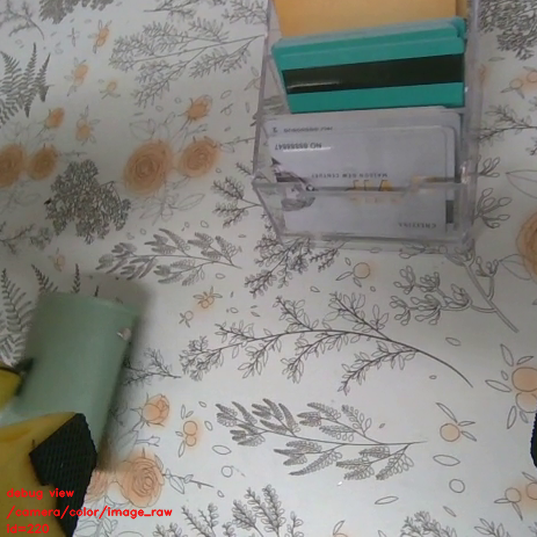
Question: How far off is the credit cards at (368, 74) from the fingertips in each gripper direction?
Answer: That's 28 millimetres right, 60 millimetres up and 155 millimetres forward.

